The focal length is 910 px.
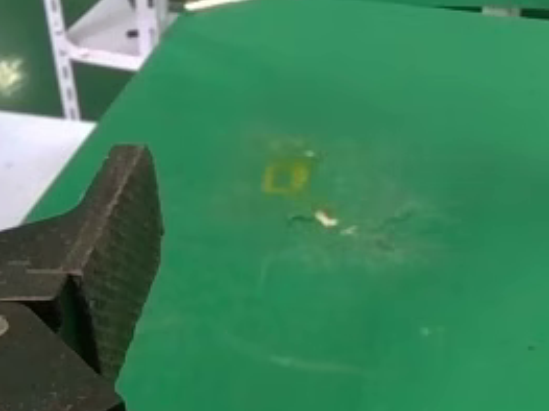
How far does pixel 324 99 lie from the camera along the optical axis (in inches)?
28.77

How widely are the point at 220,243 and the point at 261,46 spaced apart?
255 mm

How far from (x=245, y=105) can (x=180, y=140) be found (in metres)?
0.066

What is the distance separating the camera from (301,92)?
0.738 m

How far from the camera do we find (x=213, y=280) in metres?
0.577

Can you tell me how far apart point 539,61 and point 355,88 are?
0.560 feet

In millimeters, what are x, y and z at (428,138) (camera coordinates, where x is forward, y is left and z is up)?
(690, -119, 52)

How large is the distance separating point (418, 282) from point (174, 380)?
161 mm

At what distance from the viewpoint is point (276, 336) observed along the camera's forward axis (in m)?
0.542

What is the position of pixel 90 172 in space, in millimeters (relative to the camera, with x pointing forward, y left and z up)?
(664, 128, 25)

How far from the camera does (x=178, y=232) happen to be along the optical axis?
611mm

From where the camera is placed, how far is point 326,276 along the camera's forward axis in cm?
57.9

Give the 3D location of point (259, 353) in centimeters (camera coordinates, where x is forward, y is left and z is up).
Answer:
(53.2, 0.6, -8.3)

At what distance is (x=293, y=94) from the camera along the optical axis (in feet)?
2.423

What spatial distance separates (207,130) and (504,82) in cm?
25.4

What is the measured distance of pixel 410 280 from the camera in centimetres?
57.3

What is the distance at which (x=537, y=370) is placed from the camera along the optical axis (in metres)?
0.517

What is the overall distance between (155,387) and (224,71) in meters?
0.327
